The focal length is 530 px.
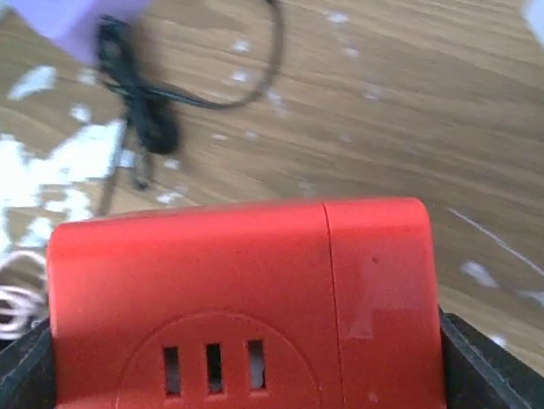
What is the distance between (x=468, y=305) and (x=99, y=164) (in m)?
0.172

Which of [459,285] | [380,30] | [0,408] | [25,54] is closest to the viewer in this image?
[0,408]

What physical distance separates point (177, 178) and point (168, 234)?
160 mm

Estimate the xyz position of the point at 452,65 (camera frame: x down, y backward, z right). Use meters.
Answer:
(-0.057, -0.215, 0.074)

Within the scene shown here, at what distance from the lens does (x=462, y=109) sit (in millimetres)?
212

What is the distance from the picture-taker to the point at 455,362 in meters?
0.080

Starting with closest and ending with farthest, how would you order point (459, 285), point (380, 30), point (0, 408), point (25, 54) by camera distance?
point (0, 408) → point (459, 285) → point (380, 30) → point (25, 54)

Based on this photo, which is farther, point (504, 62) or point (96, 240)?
point (504, 62)

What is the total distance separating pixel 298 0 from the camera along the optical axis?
9.32 inches

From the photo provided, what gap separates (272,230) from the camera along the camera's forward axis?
81mm

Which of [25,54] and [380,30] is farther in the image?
[25,54]

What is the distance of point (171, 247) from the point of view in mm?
80

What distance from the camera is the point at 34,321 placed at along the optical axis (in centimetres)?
23.2

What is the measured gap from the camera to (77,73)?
261 millimetres

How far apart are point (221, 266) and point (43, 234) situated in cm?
19.9

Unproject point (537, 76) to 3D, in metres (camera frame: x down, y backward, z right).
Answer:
(-0.050, -0.207, 0.104)

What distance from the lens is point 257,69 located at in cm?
23.6

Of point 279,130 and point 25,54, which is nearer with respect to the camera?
point 279,130

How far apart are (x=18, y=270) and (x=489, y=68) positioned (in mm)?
229

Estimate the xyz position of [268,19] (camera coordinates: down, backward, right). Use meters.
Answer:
(-0.085, -0.239, -0.002)

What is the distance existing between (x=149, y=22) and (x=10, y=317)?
0.499ft

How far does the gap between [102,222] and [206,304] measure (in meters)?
0.021

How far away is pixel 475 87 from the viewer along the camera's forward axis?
21.2 centimetres
